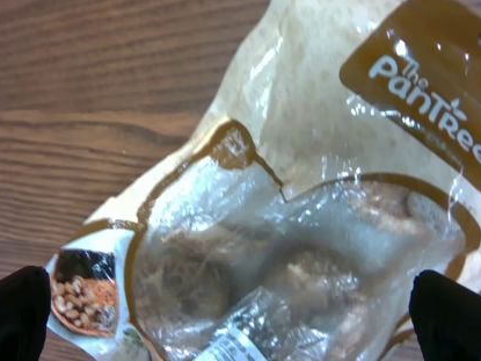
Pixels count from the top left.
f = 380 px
Q1. How far to go forward till I'm level with the crinkled plastic bag located at [392, 153]?
A1. About 2 inches

Q2. Quick sanity check: is the white barcode sticker located at [230, 344] closer than 5 inches to the end effector tips?
A2. Yes

Q3. Am I supposed to move up or down in my camera frame to point at the crinkled plastic bag located at [392, 153]?
A3. Up

Q4. In this wrist-cam shot, is the crinkled plastic bag located at [392, 153] on the left or the right side of the fingers?
A4. Right

